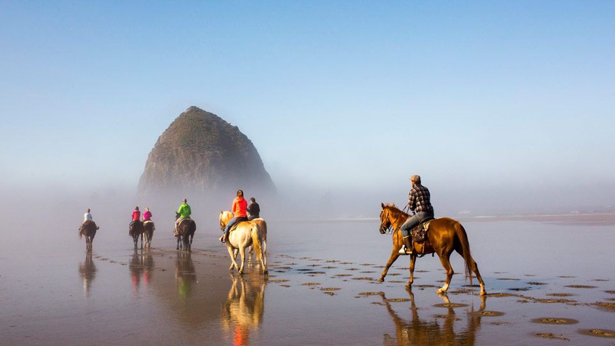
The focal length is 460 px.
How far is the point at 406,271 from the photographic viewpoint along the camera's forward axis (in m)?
14.9

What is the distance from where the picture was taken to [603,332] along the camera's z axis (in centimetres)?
676

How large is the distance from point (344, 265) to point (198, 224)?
65690mm

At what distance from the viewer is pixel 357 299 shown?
9.94 metres

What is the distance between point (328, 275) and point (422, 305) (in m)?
5.13

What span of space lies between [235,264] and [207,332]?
838 centimetres

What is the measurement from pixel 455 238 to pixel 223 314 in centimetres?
533

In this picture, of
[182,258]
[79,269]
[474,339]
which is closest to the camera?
[474,339]

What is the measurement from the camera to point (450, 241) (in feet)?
34.2

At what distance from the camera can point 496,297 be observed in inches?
388

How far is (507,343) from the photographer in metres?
6.38

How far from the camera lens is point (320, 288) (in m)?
11.5

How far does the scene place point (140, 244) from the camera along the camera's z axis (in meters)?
31.0

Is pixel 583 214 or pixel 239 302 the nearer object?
pixel 239 302

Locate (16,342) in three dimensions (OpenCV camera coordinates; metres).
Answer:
(-4.22, 2.46, 6.73)

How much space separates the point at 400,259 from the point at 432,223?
28.6 ft

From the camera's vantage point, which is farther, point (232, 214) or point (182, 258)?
point (182, 258)

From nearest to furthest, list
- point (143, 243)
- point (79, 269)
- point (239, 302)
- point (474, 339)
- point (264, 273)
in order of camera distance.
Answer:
point (474, 339) → point (239, 302) → point (264, 273) → point (79, 269) → point (143, 243)

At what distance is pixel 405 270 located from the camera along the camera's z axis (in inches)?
599

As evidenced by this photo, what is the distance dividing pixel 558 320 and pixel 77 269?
15.4 meters

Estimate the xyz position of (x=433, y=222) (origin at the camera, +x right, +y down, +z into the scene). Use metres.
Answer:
(2.94, 1.14, 10.82)

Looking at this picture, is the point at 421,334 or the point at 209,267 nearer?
the point at 421,334

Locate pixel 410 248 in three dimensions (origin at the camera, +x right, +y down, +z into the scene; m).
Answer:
(2.50, 1.84, 11.22)
